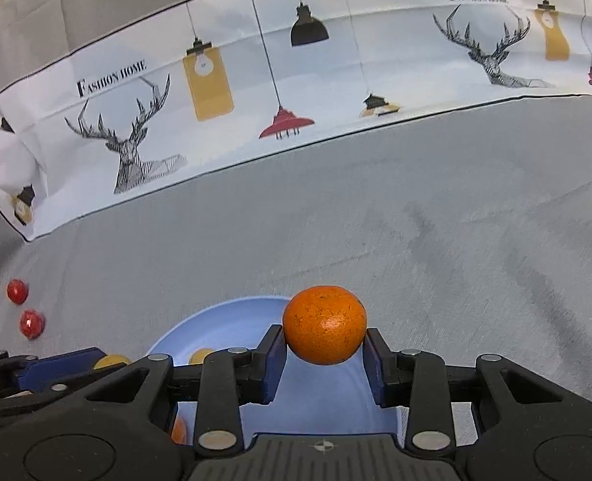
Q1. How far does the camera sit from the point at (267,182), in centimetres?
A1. 42.5

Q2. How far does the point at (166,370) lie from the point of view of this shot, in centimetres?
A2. 8.7

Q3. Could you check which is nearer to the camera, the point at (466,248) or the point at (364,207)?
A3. point at (466,248)

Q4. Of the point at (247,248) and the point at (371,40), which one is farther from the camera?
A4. point at (371,40)

